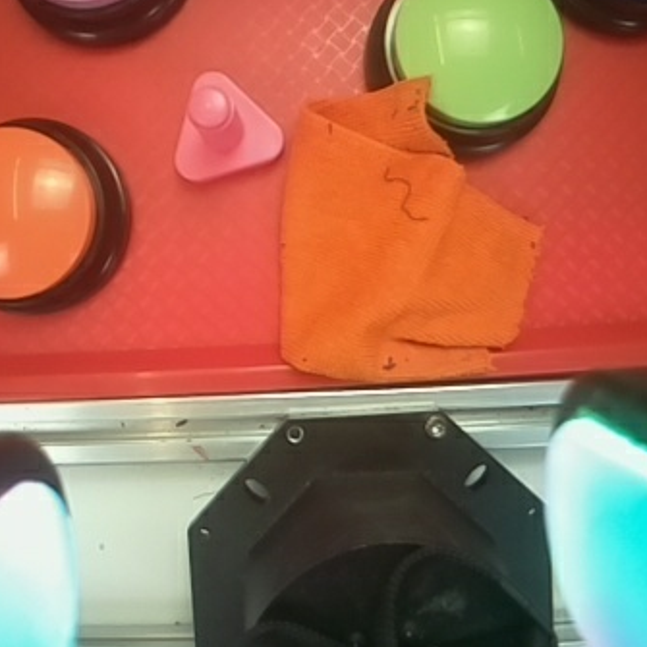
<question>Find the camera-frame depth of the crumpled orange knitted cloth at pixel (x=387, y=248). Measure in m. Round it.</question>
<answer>0.27 meters</answer>
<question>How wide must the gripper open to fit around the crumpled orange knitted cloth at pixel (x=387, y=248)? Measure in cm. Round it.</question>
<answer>12 centimeters</answer>
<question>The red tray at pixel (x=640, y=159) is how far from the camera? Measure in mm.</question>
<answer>297 millimeters</answer>
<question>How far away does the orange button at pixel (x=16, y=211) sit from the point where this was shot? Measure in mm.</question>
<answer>254 millimeters</answer>
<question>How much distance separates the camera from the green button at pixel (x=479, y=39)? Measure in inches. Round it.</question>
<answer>10 inches</answer>
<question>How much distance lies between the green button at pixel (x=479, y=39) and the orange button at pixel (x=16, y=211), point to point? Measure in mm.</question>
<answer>202 millimeters</answer>
